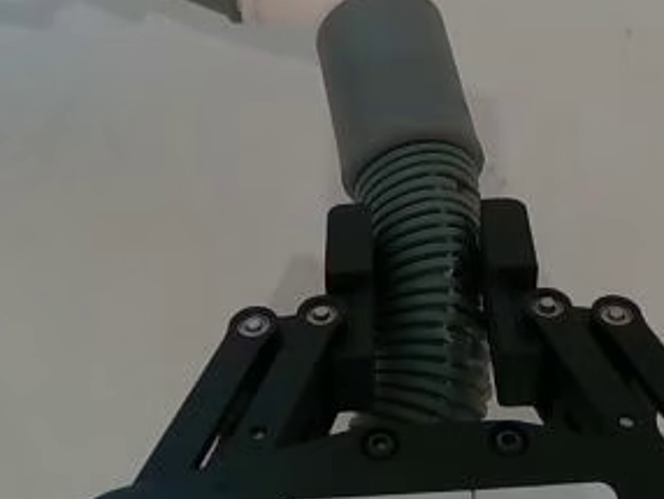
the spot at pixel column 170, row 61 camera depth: 24.5cm.
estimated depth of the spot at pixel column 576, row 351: 14.2cm.
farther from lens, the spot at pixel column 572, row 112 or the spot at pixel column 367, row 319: The spot at pixel column 572, row 112.
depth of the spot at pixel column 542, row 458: 11.4cm.
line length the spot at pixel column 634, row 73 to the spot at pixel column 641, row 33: 1.4cm.
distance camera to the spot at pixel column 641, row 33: 24.4cm.
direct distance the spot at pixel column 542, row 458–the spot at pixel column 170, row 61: 16.7cm.
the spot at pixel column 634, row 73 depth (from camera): 23.9cm.
